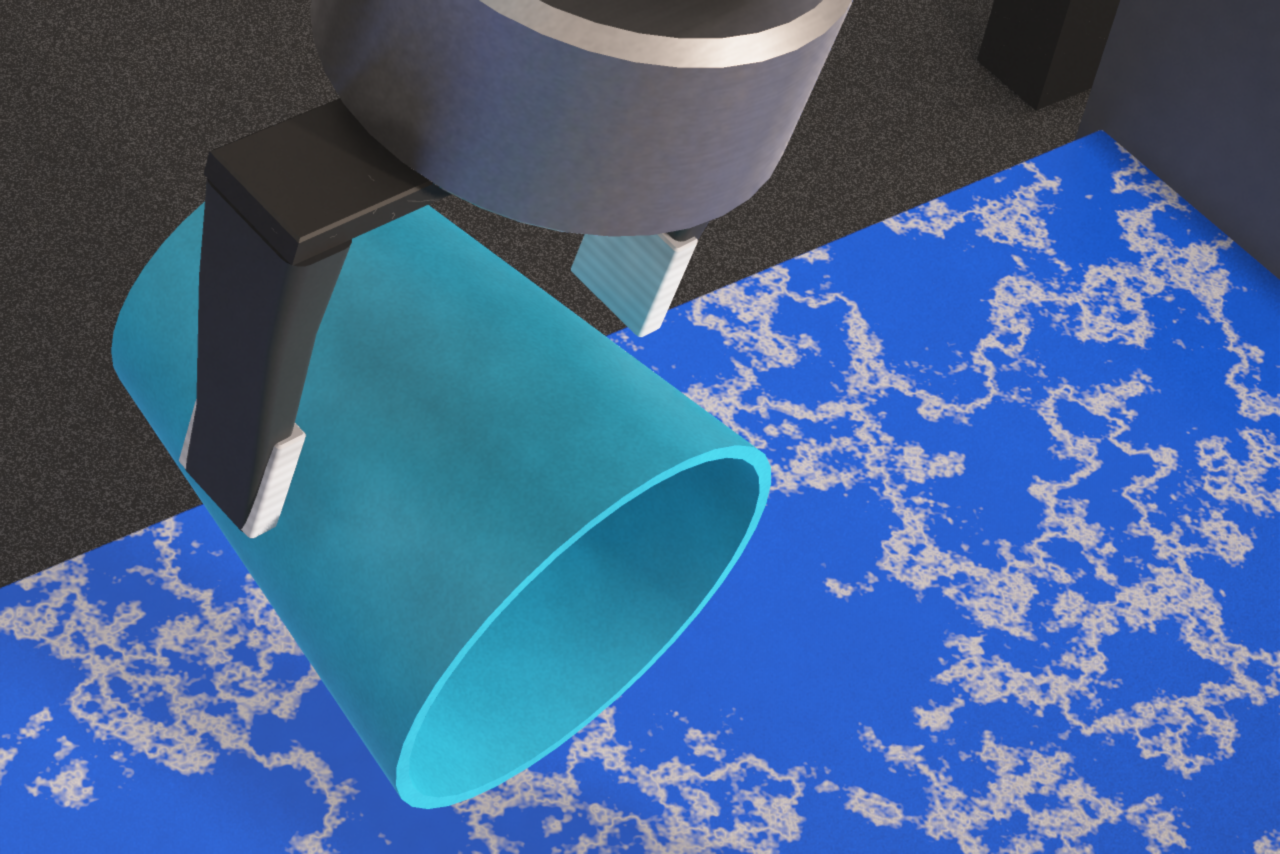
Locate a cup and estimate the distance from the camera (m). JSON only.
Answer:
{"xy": [465, 500], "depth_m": 0.512}

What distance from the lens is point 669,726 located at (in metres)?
0.997

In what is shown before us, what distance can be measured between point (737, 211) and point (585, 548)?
5.175 ft

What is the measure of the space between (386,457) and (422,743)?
7.0cm

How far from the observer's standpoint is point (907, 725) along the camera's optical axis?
1013mm

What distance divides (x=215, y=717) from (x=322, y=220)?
1.767 feet

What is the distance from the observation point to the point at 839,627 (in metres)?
1.040

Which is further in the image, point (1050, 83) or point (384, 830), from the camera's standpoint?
point (1050, 83)

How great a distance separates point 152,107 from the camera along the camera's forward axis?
2140 mm

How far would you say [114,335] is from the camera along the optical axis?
22.09 inches

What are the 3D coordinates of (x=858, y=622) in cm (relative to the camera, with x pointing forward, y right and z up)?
(104.3, 7.7, -6.9)

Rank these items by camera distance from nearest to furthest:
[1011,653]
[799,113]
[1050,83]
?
1. [799,113]
2. [1011,653]
3. [1050,83]

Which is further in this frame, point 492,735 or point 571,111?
point 492,735

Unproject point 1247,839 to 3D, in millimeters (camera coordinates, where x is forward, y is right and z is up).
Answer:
(1000, 204, -139)

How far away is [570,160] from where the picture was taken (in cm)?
45.4

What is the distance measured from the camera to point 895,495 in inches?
42.92

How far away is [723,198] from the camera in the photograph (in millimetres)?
474
